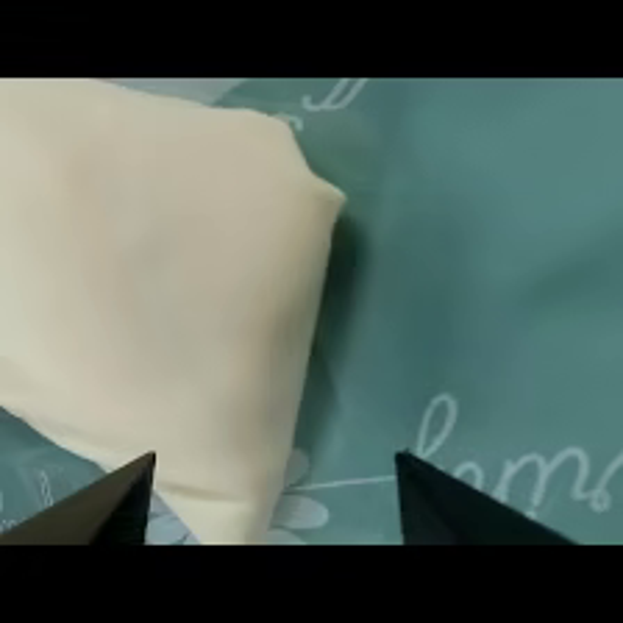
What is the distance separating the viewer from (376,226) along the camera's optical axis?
19.2cm

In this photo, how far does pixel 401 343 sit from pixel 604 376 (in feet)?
0.186

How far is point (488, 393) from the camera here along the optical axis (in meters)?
0.184

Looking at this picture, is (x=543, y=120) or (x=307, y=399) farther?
(x=307, y=399)

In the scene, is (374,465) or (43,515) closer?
(43,515)

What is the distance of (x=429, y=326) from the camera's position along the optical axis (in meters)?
0.190

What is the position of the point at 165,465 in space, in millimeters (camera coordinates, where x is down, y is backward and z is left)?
(44, -236, 39)

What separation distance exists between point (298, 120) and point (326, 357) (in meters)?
0.077

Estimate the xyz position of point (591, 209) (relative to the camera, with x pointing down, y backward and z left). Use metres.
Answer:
(-0.033, -0.154, -0.077)

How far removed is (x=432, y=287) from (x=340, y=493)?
85 mm

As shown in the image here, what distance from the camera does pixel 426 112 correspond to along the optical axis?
0.173 metres

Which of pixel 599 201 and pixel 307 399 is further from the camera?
pixel 307 399

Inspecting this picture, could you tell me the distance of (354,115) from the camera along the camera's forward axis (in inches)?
7.30

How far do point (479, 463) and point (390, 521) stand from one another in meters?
0.044

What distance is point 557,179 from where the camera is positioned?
0.157 metres

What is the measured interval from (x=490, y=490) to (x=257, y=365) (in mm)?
82

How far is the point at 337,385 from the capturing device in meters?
0.217

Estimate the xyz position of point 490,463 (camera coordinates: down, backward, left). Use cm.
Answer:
(3.5, -19.0, -6.6)

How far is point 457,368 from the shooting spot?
188 millimetres

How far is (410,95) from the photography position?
6.85 inches

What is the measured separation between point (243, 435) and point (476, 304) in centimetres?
8.7
